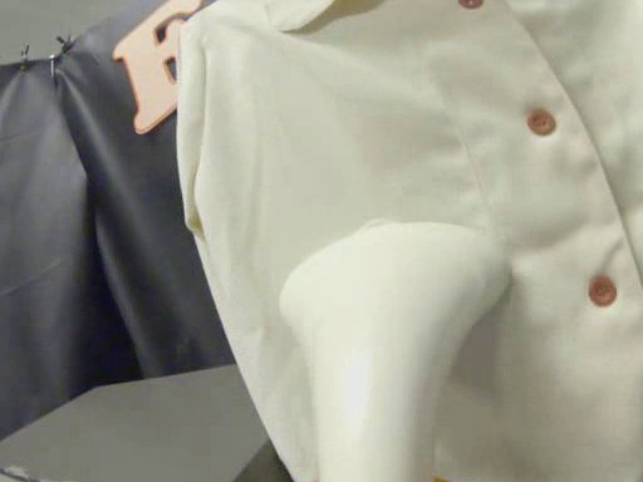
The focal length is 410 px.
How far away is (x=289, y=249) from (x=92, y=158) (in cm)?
79.4

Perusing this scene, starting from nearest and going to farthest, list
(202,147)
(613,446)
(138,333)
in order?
(613,446) < (202,147) < (138,333)

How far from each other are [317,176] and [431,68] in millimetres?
92

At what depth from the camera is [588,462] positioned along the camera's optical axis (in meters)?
0.156

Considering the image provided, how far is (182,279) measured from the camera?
781mm

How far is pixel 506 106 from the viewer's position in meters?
0.186

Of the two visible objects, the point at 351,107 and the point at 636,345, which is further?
the point at 351,107

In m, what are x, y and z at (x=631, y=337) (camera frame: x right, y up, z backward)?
(0.152, -0.048, -0.156)

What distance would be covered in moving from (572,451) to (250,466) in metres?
0.216

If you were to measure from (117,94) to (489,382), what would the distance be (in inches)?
36.99

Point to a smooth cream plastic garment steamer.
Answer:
[378, 397]

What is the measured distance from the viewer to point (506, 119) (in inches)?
7.36

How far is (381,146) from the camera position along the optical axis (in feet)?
0.680

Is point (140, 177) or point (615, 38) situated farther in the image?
point (140, 177)

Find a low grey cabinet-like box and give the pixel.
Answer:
(121, 447)

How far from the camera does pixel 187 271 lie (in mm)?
774

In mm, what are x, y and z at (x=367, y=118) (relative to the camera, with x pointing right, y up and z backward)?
(22, 75, -209)

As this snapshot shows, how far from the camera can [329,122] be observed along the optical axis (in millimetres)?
218

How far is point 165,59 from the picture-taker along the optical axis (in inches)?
28.79
